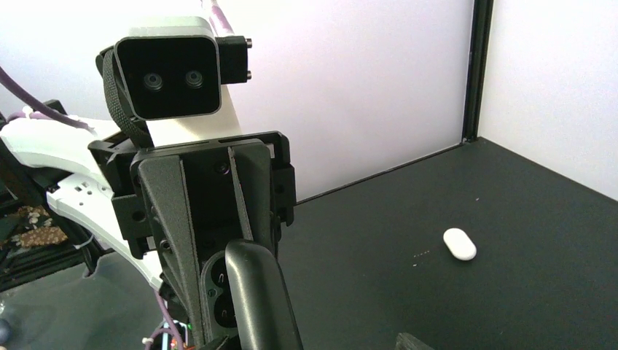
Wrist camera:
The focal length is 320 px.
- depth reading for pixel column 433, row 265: 21.3 in
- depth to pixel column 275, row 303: 3.4 in
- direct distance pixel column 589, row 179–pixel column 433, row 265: 15.4 in
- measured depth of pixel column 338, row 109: 29.1 in
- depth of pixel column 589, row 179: 24.8 in
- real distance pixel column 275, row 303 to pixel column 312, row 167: 27.6 in
